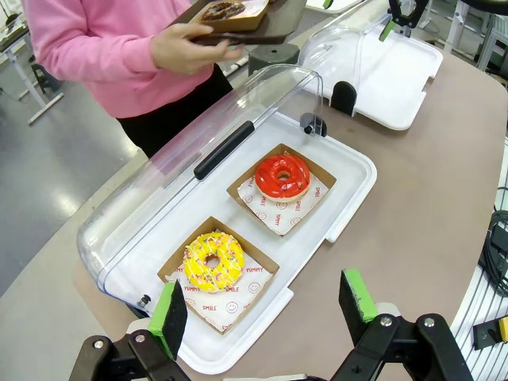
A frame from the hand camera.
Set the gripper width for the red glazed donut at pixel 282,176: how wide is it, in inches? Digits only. 3.6
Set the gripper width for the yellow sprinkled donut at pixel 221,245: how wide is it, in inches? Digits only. 3.7
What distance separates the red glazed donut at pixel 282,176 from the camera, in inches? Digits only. 19.7
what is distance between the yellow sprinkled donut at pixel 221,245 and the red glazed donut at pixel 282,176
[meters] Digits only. 0.164
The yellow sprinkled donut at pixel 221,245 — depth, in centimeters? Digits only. 43.1
